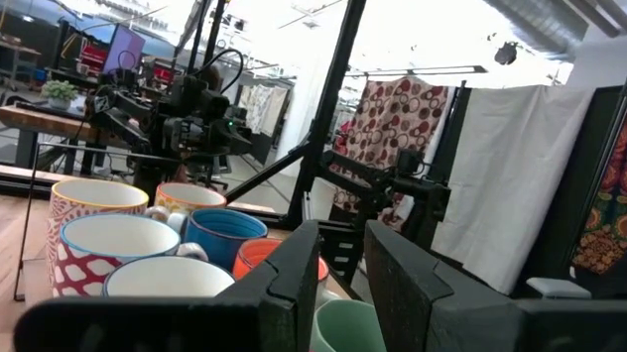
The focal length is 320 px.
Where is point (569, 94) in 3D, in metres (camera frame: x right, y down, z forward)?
(1.529, -0.485, 1.887)

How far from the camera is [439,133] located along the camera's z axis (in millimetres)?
2604

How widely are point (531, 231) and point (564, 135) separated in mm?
604

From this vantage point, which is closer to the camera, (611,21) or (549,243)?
(549,243)

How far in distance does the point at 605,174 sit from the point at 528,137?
0.46 meters

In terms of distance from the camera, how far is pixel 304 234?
0.09 meters

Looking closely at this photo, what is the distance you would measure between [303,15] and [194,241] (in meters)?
5.57

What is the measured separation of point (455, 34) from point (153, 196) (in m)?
4.38

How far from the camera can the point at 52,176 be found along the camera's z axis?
2.374 ft

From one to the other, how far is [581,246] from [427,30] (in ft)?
10.73

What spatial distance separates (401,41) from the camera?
4289mm

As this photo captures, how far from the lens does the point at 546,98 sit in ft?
6.56

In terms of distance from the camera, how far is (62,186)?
1.056 ft

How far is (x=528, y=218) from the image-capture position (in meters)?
1.94

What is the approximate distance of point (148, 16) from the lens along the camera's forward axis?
4344 millimetres

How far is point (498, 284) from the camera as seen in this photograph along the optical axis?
6.572 ft

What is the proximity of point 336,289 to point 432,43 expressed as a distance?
434.5 cm

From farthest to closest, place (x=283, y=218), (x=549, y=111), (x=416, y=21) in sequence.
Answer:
(x=416, y=21) > (x=549, y=111) > (x=283, y=218)

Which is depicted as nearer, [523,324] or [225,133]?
[523,324]

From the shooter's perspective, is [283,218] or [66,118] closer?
[283,218]

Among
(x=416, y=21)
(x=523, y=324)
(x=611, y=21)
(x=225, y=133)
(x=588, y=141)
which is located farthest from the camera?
(x=416, y=21)

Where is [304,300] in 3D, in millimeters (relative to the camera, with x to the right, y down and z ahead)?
(-2, 25, 64)

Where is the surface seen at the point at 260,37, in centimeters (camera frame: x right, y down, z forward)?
(-86.1, -225.3, 523.2)
